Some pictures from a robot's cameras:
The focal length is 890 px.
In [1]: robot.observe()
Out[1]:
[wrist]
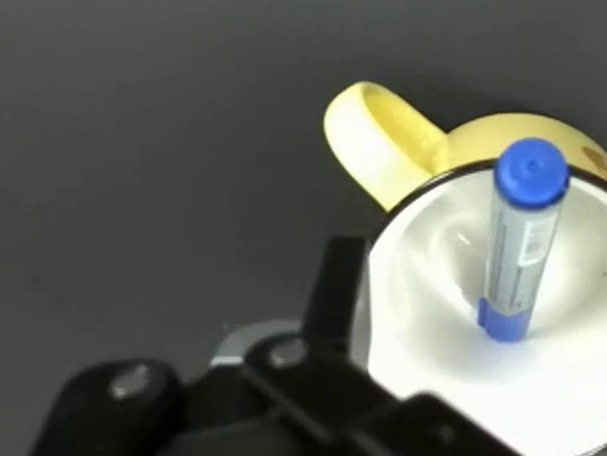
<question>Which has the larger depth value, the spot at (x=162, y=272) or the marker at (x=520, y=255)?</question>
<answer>spot at (x=162, y=272)</answer>
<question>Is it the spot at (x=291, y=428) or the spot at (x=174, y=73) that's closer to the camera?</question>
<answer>spot at (x=291, y=428)</answer>
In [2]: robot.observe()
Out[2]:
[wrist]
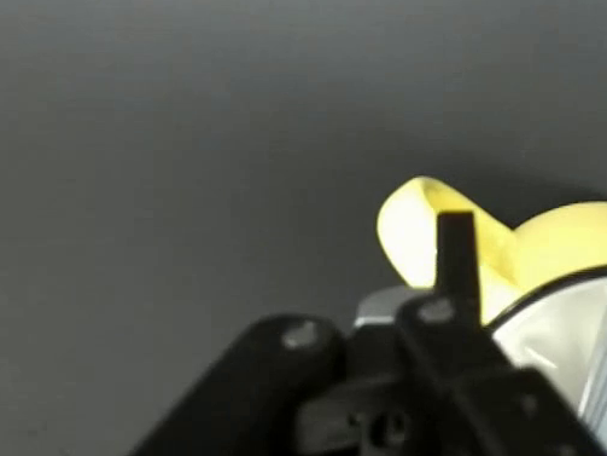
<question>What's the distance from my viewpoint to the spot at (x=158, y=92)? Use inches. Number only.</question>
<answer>11.2</answer>
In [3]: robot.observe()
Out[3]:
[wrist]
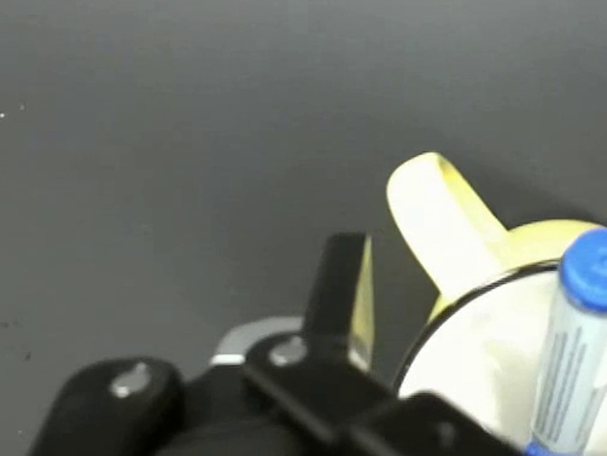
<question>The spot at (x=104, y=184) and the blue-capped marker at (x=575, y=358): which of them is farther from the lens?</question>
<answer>spot at (x=104, y=184)</answer>
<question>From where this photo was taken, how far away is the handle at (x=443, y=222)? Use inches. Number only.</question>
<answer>8.5</answer>
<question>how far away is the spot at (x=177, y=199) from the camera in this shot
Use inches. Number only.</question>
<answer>12.1</answer>
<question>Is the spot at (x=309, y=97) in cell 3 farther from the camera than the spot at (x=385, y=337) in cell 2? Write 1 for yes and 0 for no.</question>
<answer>1</answer>
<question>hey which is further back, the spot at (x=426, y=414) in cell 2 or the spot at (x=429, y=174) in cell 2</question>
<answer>spot at (x=429, y=174) in cell 2</answer>
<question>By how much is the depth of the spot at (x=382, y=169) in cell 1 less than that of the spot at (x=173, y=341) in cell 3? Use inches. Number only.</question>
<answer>2.6</answer>
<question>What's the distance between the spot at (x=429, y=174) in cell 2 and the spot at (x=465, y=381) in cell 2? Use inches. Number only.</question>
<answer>6.9</answer>
